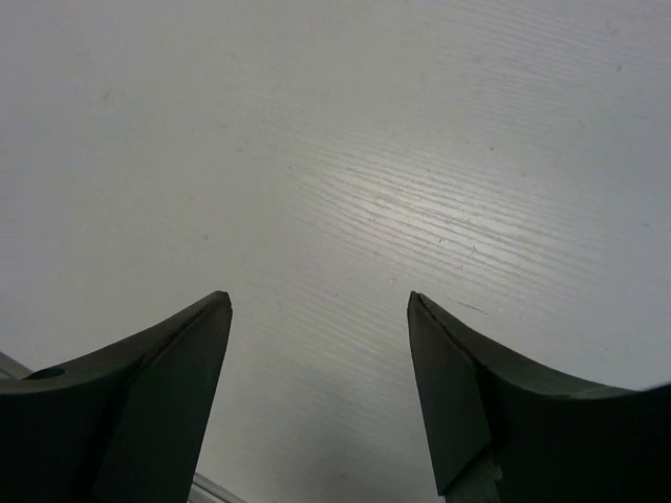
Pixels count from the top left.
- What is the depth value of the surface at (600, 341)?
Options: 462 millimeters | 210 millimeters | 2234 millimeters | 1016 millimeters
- 210 millimeters
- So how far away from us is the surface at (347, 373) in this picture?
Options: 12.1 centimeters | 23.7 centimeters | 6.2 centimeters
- 23.7 centimeters
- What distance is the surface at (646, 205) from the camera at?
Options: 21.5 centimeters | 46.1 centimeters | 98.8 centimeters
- 21.5 centimeters
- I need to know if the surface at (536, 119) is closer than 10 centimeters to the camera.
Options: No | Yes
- No
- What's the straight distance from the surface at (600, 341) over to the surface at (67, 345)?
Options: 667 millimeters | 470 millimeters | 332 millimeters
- 332 millimeters
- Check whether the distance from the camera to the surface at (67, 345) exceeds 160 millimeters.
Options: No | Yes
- Yes
